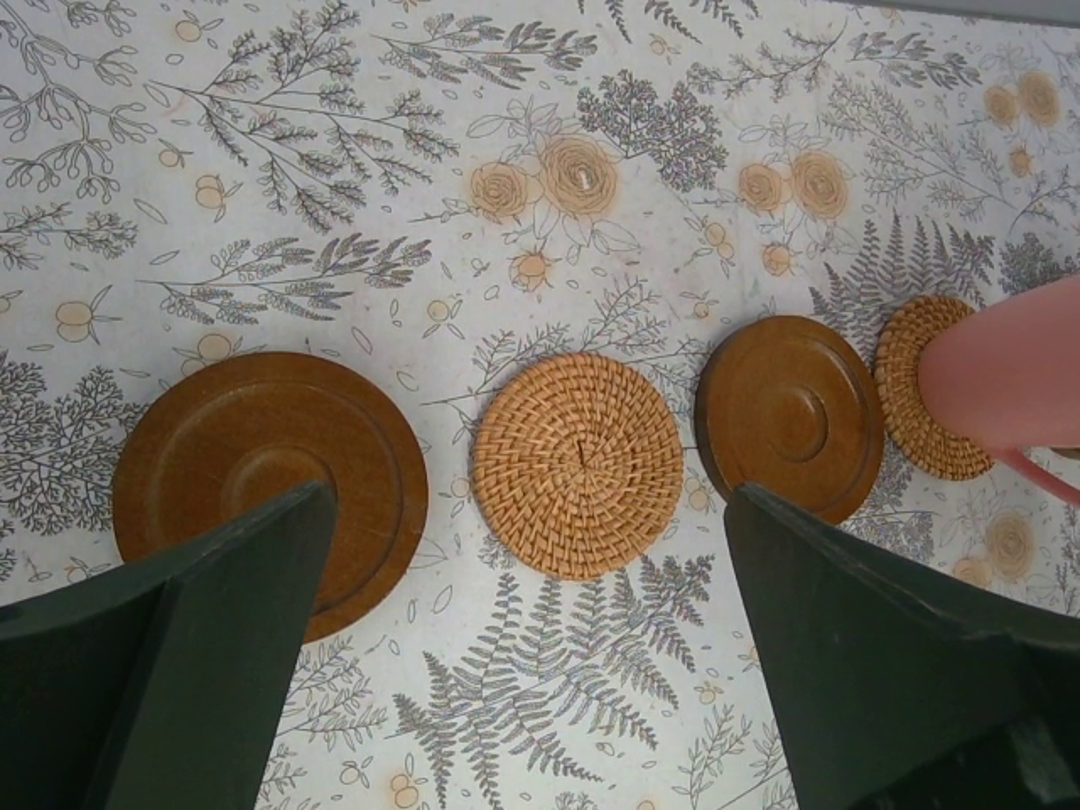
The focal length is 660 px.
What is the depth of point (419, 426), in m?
0.273
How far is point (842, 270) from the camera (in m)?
0.361
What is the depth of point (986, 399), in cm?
32.1
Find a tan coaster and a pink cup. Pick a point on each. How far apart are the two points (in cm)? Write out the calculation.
Tan coaster: pixel (579, 451), depth ≈ 28.9 cm
Pink cup: pixel (999, 375), depth ≈ 31.0 cm
Difference across the image ≈ 20.5 cm
Depth difference = 31.0 − 28.9 = 2.1 cm
Total distance = √(difference across the image² + depth difference²) = √(20.5² + 2.1²) = 20.6 cm
